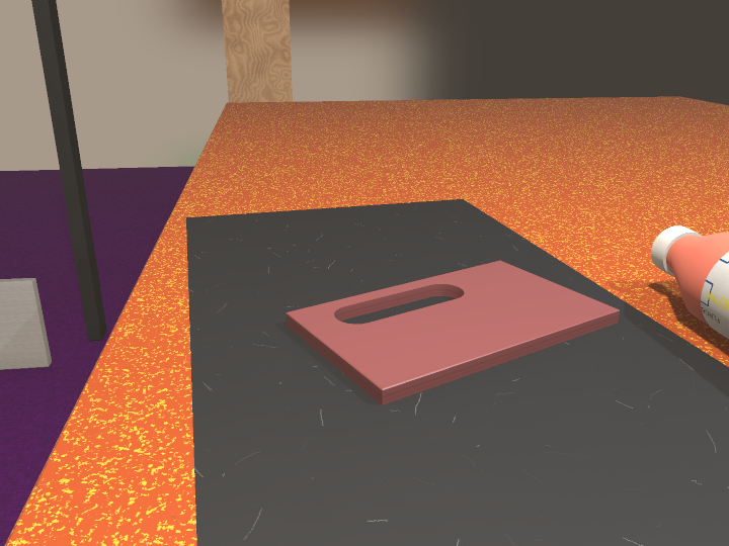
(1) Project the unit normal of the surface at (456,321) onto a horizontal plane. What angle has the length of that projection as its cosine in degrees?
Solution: roughly 90°
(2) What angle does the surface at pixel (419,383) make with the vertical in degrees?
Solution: roughly 1°
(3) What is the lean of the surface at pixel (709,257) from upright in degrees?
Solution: roughly 37°
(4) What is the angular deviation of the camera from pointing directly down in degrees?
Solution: roughly 69°
